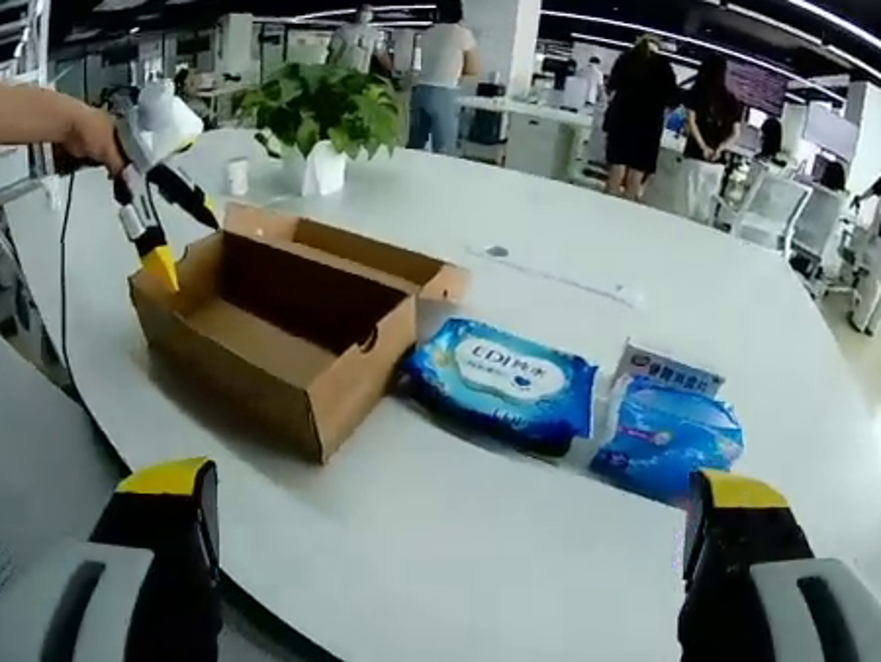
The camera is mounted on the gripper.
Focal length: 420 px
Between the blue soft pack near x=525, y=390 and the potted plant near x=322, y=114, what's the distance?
It comes to 678 millimeters.
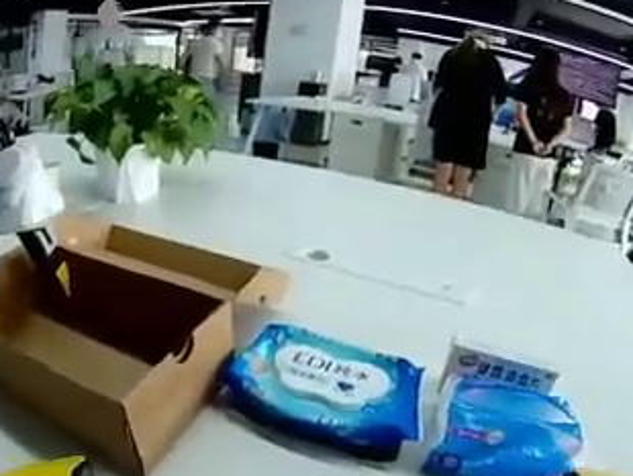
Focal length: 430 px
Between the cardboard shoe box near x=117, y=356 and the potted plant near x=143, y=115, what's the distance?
It comes to 535 millimeters.
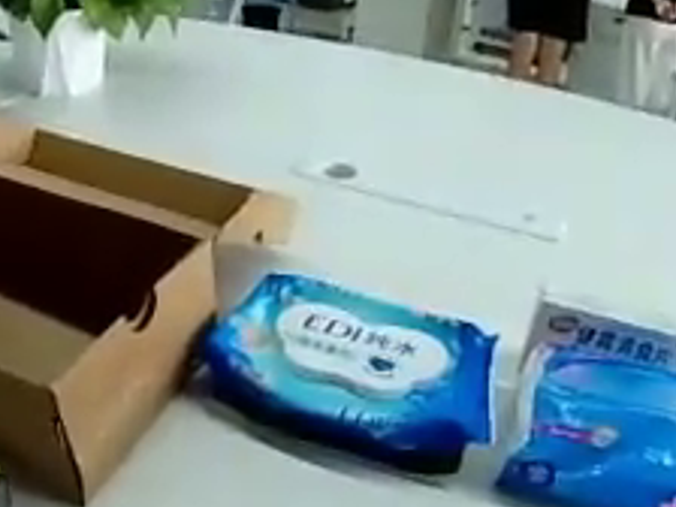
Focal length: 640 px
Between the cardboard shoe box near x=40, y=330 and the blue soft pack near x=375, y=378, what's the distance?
It comes to 240 millimeters.
